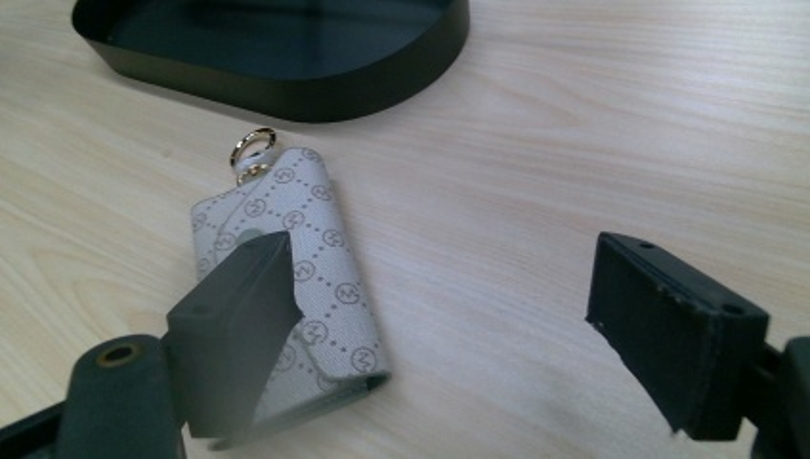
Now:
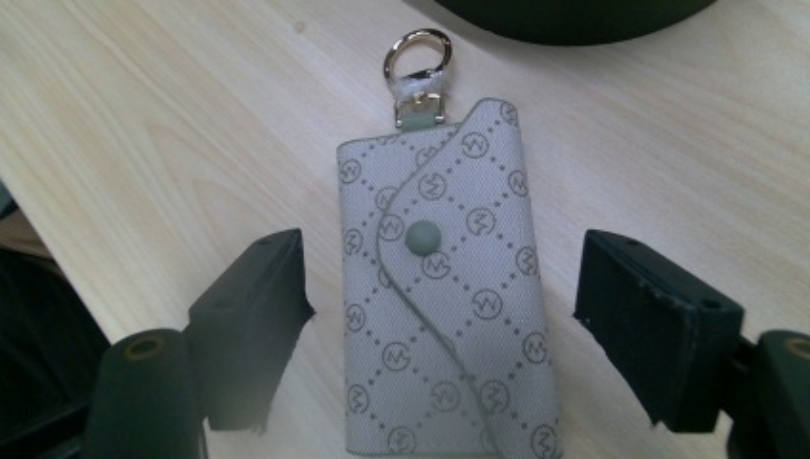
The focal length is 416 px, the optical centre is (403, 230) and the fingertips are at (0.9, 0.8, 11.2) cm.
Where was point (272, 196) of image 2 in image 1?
[144, 273]
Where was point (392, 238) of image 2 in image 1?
[226, 248]
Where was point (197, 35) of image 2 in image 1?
[82, 178]
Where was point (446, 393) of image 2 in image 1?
[282, 351]
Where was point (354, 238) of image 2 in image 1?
[203, 265]
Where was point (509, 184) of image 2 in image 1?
[312, 193]
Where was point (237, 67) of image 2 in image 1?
[116, 191]
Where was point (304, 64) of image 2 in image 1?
[171, 175]
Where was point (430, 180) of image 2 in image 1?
[253, 204]
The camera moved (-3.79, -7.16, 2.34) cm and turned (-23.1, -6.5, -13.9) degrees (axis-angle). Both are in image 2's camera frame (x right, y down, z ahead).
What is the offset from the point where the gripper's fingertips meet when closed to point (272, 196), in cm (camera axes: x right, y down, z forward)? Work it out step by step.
Same point in image 1: (144, 273)
Lens distortion: small
Corrected for the turn = (144, 273) rotated by (23.1, 6.5, 13.9) degrees = (208, 45)
Parallax in y = 45 - 196 = -151 px
Pixels from centre = 45 - 230 = -185 px
Depth = (focal length · move down - pixels from centre · move ahead) / parallax = (416 · (-7.16) - (-185) · 2.34) / (-151) = (-2978.56 - (-432.9)) / (-151) = -2545.66 / (-151) = 16.9 cm
Right of the camera = (x - centre x) · depth / focal length = (272 - 403) · 16.9 / 416 = -5.3 cm
Down from the camera = (y - centre y) · depth / focal length = (196 - 230) · 16.9 / 416 = -1.4 cm
Offset = (right, down, depth) - fingertips = (-5.3, -1.4, 16.9) - (0.9, 0.8, 11.2) = (-6.2, -2.2, 5.7) cm
Is that point where the fingertips would close? no
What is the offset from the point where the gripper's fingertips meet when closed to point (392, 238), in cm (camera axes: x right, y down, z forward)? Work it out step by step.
Same point in image 1: (226, 248)
Lens distortion: small
Corrected for the turn = (226, 248) rotated by (23.1, 6.5, 13.9) degrees = (289, 37)
Parallax in y = 37 - 238 = -201 px
Pixels from centre = 37 - 230 = -193 px
Depth = (focal length · move down - pixels from centre · move ahead) / parallax = (416 · (-7.16) - (-193) · 2.34) / (-201) = (-2978.56 - (-451.62)) / (-201) = -2526.94 / (-201) = 12.6 cm
Right of the camera = (x - centre x) · depth / focal length = (392 - 403) · 12.6 / 416 = -0.3 cm
Down from the camera = (y - centre y) · depth / focal length = (238 - 230) · 12.6 / 416 = 0.2 cm
Offset = (right, down, depth) - fingertips = (-0.3, 0.2, 12.6) - (0.9, 0.8, 11.2) = (-1.2, -0.6, 1.4) cm
Is that point where the fingertips would close? maybe
